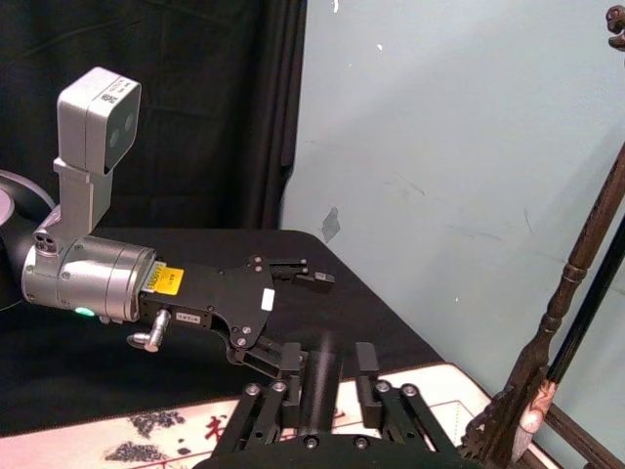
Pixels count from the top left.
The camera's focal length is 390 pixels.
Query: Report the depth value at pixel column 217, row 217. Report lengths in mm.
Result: 1012 millimeters
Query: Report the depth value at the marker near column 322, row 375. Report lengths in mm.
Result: 146 millimeters
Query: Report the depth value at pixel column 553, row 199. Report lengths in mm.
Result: 377 millimeters
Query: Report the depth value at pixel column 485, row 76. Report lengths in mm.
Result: 450 millimeters
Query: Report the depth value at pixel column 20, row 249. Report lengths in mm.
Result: 271 millimeters
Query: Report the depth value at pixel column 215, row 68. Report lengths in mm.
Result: 873 millimeters
